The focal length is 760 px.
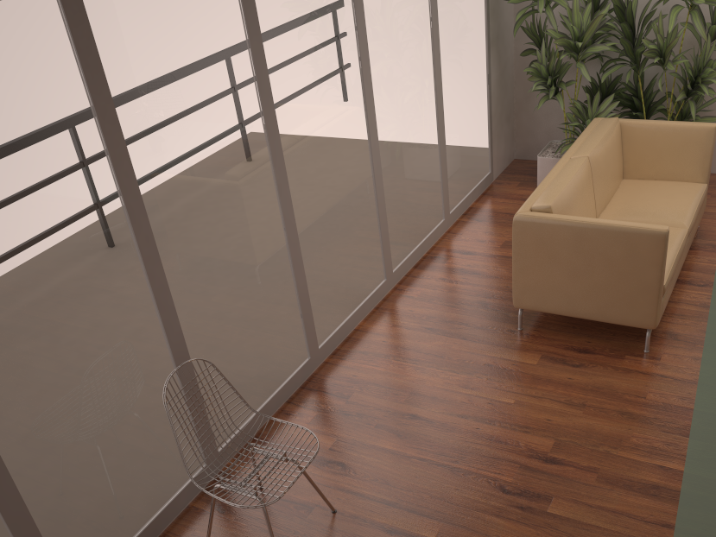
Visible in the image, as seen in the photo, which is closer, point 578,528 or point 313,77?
point 578,528

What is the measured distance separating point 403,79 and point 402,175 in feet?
2.06

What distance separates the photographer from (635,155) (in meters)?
5.68

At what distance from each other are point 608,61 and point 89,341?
472 centimetres

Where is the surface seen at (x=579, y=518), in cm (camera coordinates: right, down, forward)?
(103, 115, 340)

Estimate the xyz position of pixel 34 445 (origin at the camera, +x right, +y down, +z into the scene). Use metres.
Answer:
(-1.26, 0.69, 2.94)

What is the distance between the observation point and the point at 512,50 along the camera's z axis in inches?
275

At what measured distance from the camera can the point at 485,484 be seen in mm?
3665

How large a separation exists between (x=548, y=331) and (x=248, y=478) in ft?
7.62

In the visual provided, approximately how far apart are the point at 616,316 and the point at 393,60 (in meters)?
2.15

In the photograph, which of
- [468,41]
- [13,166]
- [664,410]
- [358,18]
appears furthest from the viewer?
[468,41]

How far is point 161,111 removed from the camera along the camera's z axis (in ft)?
11.0

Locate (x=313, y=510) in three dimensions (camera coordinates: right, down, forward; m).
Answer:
(-0.22, 1.19, 3.65)

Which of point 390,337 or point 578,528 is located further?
point 390,337

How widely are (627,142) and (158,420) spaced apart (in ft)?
13.0

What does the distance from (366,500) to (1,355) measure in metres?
1.81

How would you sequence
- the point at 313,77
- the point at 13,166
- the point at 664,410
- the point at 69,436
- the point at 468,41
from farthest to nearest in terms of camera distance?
the point at 468,41 > the point at 313,77 > the point at 664,410 > the point at 69,436 > the point at 13,166

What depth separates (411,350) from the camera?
15.7 ft

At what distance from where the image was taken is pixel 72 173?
9.76 feet

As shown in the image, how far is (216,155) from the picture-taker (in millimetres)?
3679

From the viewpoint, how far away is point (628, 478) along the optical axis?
11.8 feet

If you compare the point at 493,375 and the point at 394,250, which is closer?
the point at 493,375

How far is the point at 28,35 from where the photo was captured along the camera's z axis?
2756mm
